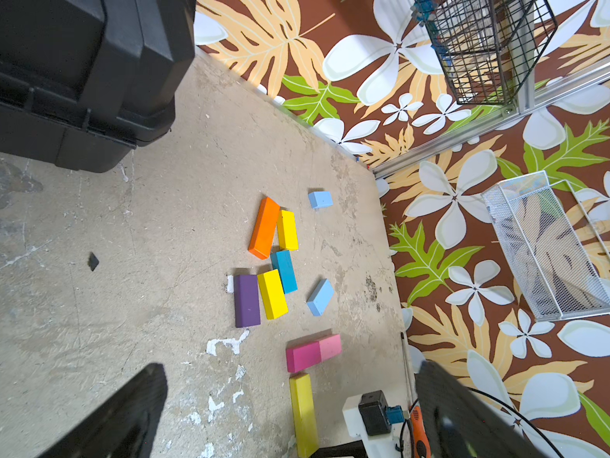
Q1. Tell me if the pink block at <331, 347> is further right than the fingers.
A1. yes

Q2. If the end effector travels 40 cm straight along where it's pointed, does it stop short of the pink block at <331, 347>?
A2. no

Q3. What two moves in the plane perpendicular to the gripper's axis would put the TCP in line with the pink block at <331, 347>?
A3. Move 5.7 cm right and 26.6 cm down.

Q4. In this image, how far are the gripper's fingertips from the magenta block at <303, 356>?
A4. My estimate: 30.8 cm.

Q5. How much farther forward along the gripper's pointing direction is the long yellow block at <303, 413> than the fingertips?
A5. That'd be 14.8 cm.

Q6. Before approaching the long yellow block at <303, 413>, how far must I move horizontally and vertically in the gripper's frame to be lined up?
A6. It's 1.0 cm right and 27.8 cm down.

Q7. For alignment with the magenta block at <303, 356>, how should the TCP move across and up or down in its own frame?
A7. It's 1.0 cm right and 23.5 cm down.

